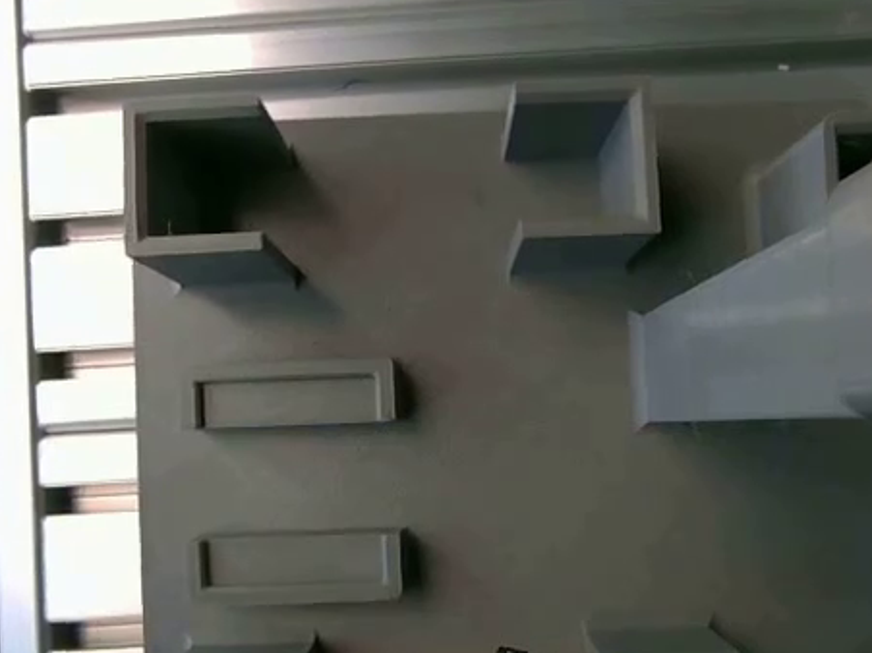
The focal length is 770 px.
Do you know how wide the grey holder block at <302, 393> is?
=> 1.7 cm
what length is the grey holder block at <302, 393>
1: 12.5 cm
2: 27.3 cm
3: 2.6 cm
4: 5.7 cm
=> 4
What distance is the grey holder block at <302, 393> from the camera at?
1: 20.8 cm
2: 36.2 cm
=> 1
